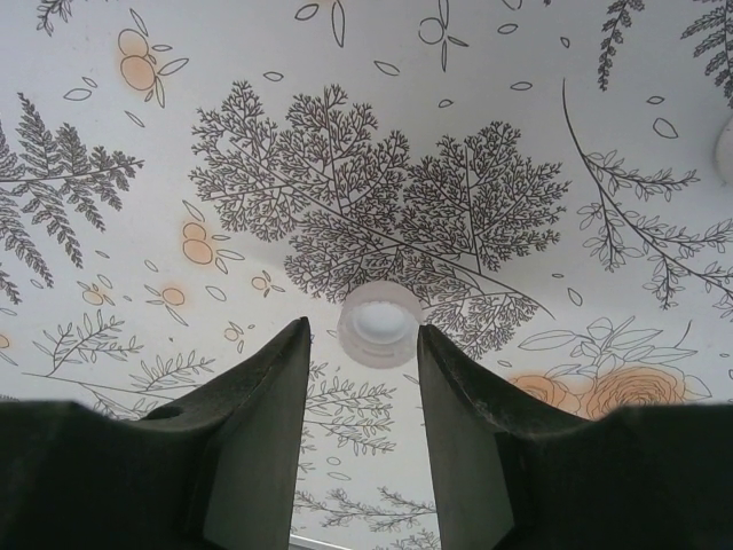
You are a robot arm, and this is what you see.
- How much depth separates the spot at (668, 347) from the spot at (430, 485)? (Unit: cm) Roughly is fine.
- Roughly 5 centimeters.
- Measured from the camera, is the round white cap at (380, 324) farther than the spot at (440, 122)? Reply YES or NO.
- YES
- In this picture, how far from the camera is the spot at (360, 18)? (Unit: cm) Roughly is fine.
- Estimated at 12 centimeters.
- distance from camera to the spot at (460, 20)? (Unit: cm) Roughly is fine.
- 12 centimeters or so.
- Along the viewing direction, how far away is the spot at (123, 243)? (Unit: cm) Roughly is fine.
- That's 16 centimeters.
- From where this photo was taken, how far away is the spot at (337, 383)? (Unit: cm) Roughly is fine.
- The camera is 19 centimeters from the spot at (337, 383).
